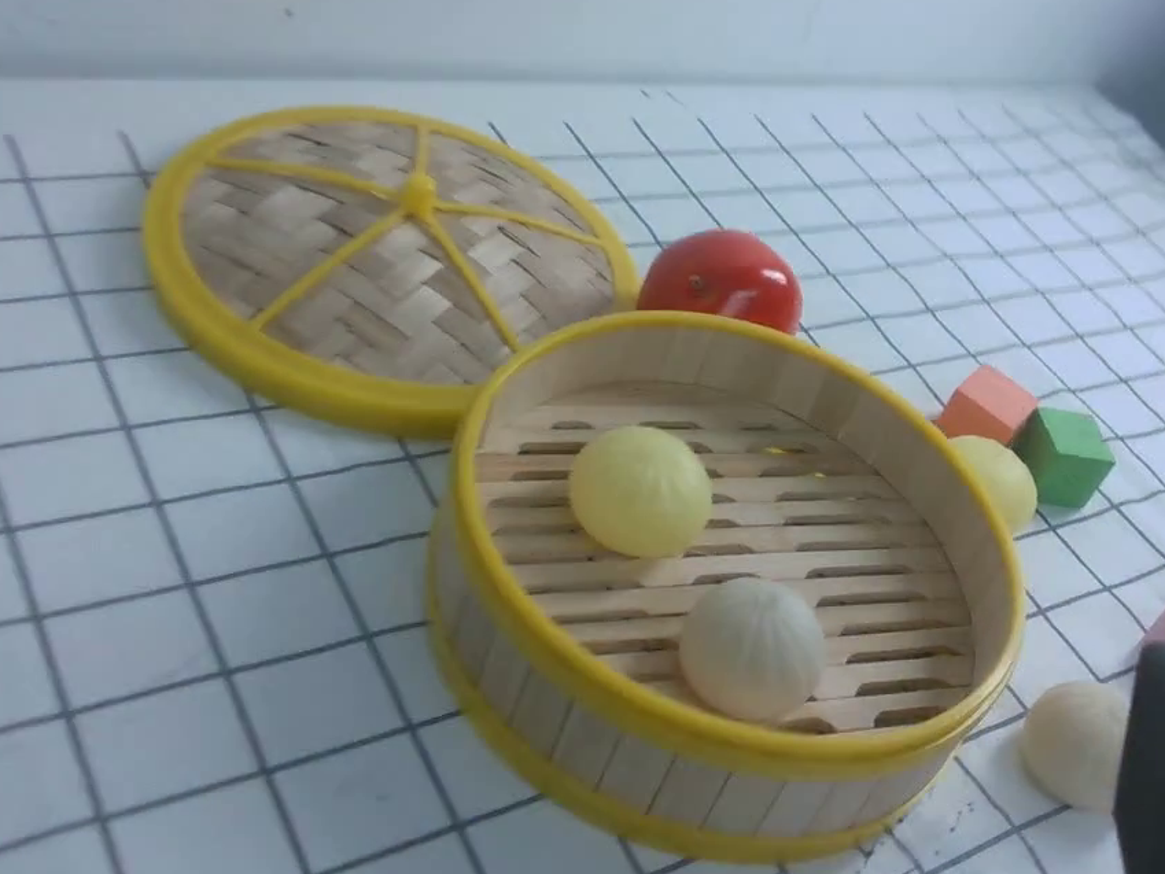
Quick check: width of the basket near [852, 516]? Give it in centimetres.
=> About 19.8 centimetres.
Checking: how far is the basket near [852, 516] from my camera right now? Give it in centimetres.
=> 51.8 centimetres.
